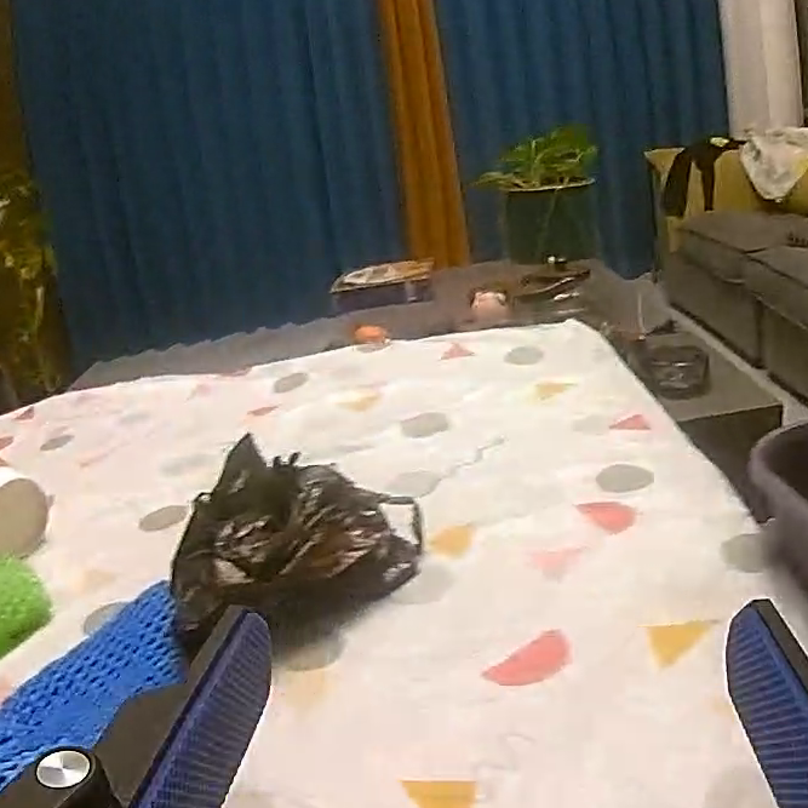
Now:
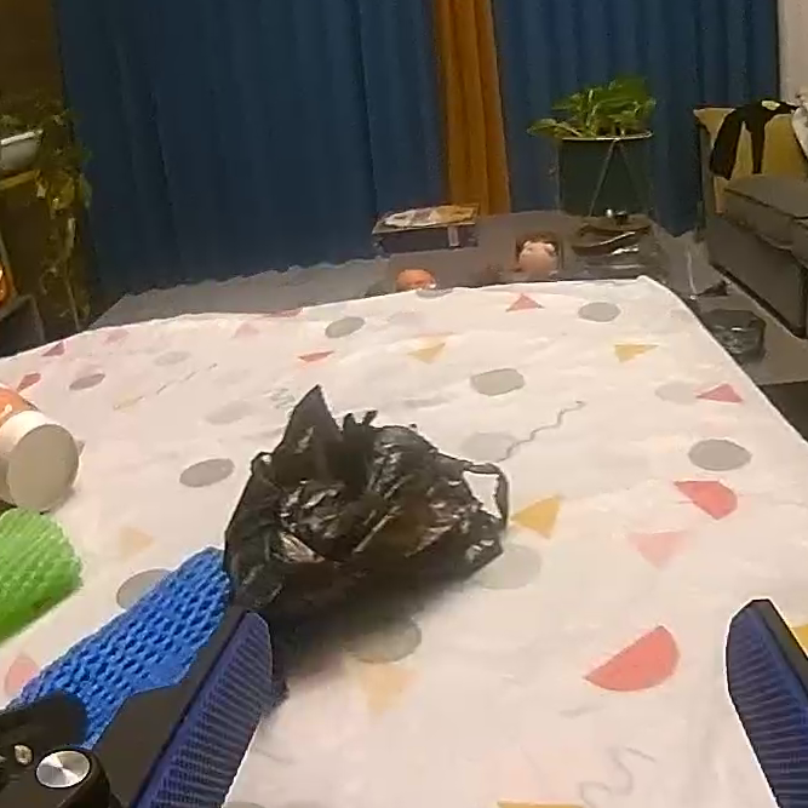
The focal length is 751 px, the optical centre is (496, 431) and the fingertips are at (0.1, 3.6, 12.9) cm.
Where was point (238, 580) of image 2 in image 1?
[180, 601]
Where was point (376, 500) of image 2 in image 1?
[299, 529]
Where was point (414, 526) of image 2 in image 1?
[334, 551]
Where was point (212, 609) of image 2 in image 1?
[165, 632]
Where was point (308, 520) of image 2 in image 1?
[239, 547]
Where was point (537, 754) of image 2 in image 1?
[437, 740]
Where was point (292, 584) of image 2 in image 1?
[226, 603]
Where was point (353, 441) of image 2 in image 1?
[280, 480]
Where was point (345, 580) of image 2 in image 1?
[274, 599]
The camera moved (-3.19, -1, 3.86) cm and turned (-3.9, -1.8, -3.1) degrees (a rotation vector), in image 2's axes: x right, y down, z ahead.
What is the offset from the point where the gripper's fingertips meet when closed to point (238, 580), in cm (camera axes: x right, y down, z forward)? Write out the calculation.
Match in image 1: (180, 601)
Lens distortion: too large to triangulate
Depth by eye: about 25.5 cm
Right of the camera: about -9.3 cm
Down from the camera: about 5.3 cm
Offset = (right, down, depth) - fingertips = (-9.3, 5.3, 25.5) - (0.1, 3.6, 12.9) = (-9.4, 1.7, 12.6) cm
Between the fingers? no
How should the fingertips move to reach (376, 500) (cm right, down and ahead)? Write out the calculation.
Match in image 1: (299, 529)
Lens distortion: too large to triangulate
Depth by eye: about 28.3 cm
Right of the camera = (x - centre x) * depth / focal length = (376 - 496) * 28.3 / 751 = -4.5 cm
Down from the camera = (y - centre y) * depth / focal length = (500 - 431) * 28.3 / 751 = 2.6 cm
Offset = (right, down, depth) - fingertips = (-4.5, 2.6, 28.3) - (0.1, 3.6, 12.9) = (-4.6, -1.0, 15.4) cm
Between the fingers? no
